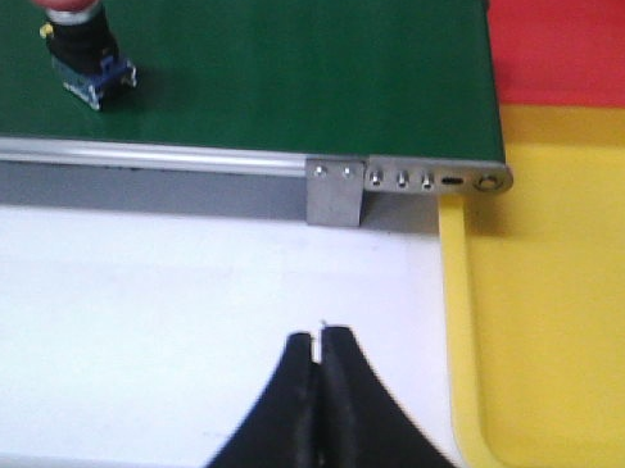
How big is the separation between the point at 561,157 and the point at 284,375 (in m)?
0.379

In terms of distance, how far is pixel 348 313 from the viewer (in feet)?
1.205

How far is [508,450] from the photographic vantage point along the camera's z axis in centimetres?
32.3

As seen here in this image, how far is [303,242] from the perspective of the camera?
39.4 centimetres

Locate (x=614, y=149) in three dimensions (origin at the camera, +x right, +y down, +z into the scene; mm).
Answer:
(204, -57, 428)

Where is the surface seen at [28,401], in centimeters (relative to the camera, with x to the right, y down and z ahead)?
(-14.9, 8.8, 33.9)

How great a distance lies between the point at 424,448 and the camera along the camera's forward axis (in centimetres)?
7.7

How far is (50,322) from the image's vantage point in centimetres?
36.5

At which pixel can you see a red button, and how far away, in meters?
[78,32], 0.329 meters

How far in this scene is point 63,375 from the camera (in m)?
0.348

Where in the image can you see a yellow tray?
[601, 339]

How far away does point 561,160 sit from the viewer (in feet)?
1.390

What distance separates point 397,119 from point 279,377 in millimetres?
280

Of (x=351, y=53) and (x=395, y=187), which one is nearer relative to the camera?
(x=395, y=187)

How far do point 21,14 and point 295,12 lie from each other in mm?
176

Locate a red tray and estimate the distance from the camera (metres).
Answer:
(601,22), 0.498 metres

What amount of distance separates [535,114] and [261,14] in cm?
19.2

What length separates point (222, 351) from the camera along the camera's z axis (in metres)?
0.355

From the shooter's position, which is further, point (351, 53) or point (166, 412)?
point (351, 53)

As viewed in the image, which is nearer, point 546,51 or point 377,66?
point 377,66
